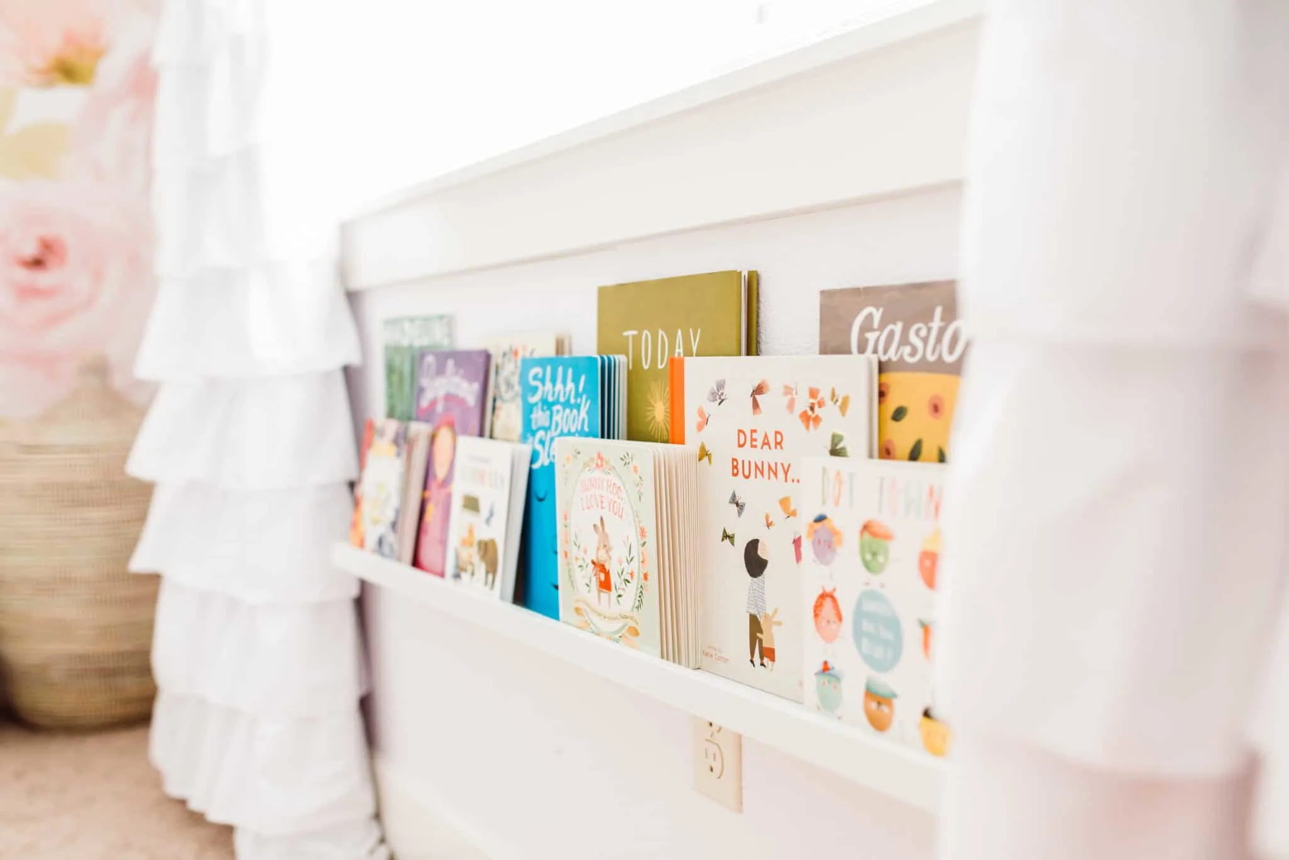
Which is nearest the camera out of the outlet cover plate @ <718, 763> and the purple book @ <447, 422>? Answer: the outlet cover plate
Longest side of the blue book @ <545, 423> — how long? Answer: around 9.8 inches
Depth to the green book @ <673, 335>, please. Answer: around 43.8 inches
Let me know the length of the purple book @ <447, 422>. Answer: around 9.8 inches
